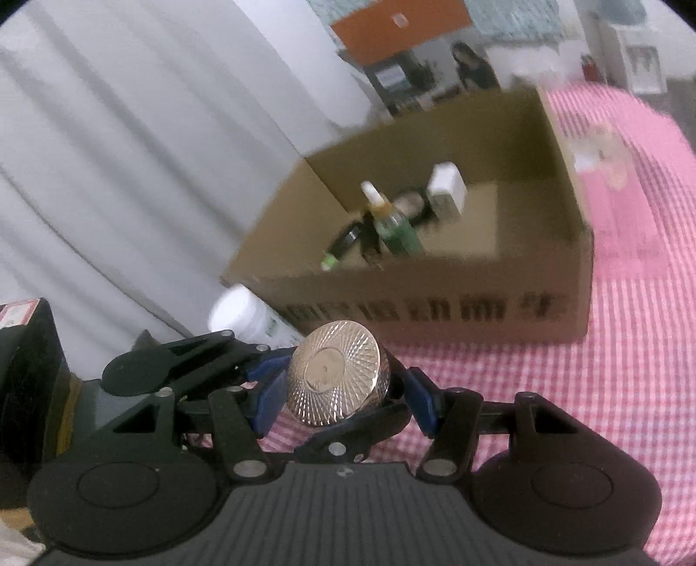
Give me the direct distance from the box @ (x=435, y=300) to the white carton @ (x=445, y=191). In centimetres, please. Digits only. 15.6
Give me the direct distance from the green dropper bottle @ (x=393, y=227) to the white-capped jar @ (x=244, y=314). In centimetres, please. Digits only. 15.6
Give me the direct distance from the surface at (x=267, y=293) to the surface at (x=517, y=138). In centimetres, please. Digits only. 29.5
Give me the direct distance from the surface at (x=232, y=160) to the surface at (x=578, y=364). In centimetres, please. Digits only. 136.7
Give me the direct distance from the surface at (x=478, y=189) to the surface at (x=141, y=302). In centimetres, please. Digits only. 107.8
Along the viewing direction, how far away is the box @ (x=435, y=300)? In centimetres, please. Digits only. 20.8
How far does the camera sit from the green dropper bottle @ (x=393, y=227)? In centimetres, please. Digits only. 29.9
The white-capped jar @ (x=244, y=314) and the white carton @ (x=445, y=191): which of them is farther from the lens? white carton
